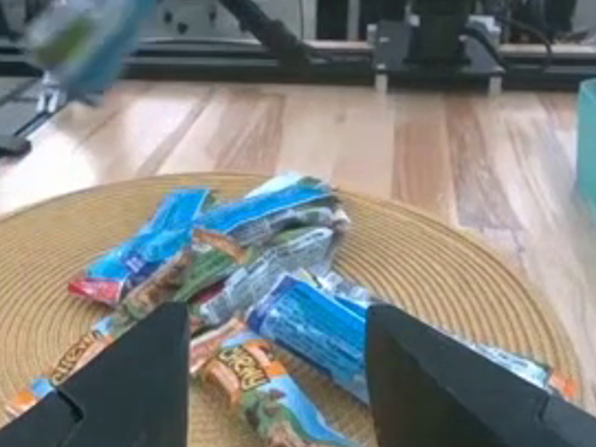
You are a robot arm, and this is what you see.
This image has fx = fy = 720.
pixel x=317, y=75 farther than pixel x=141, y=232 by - 31.8 cm.
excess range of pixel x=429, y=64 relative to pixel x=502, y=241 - 26.6 cm.
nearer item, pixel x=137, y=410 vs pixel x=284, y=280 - Pixel x=137, y=410.
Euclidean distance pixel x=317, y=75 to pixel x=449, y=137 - 18.5 cm.
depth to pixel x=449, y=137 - 61.7 cm.
